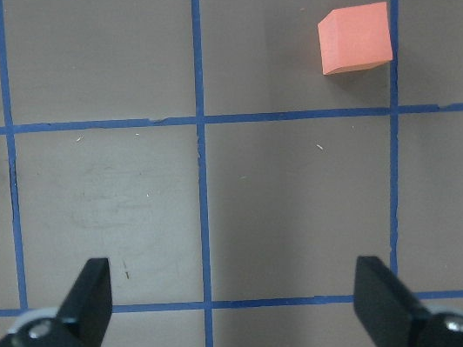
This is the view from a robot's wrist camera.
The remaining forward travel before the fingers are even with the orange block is 0.309 metres.
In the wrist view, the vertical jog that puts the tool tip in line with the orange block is 0.112 metres up.
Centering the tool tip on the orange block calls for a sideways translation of 0.145 metres right.
